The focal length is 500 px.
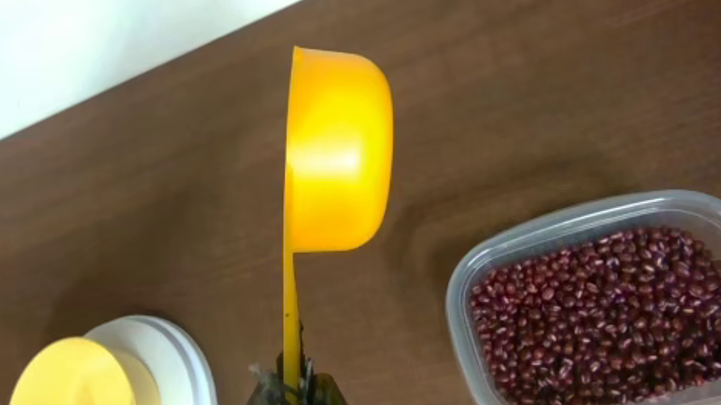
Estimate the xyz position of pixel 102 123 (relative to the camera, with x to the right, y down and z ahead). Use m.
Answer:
(-0.278, -0.085, 0.513)

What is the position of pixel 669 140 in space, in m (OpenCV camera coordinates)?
(0.209, -0.042, 0.365)

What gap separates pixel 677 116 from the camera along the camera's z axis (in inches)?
14.53

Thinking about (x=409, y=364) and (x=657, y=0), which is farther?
(x=657, y=0)

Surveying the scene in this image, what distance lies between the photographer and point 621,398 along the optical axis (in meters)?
0.29

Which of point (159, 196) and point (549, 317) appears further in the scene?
point (159, 196)

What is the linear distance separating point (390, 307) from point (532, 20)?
0.25m

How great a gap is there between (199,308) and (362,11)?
0.30 m

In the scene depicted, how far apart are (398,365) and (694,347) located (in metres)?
0.18

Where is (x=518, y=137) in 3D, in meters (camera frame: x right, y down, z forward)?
(0.118, -0.049, 0.393)

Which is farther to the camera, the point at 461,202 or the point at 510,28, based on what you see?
the point at 510,28

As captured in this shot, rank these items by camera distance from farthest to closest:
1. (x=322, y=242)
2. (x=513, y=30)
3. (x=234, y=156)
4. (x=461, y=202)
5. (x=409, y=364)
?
(x=234, y=156), (x=513, y=30), (x=461, y=202), (x=409, y=364), (x=322, y=242)

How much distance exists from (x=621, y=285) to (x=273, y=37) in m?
0.36

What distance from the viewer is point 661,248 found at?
306 millimetres

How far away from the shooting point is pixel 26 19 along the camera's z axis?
16.31 inches

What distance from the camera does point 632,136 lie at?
1.222 ft

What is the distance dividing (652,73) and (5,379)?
2.060 feet

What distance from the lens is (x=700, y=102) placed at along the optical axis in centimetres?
36.8

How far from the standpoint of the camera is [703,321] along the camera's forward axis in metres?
0.29

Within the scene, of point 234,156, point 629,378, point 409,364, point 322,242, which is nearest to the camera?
point 322,242

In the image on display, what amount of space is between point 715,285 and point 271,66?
14.75 inches

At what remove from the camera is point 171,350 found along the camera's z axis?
37.8cm

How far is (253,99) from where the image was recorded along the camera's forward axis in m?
0.47
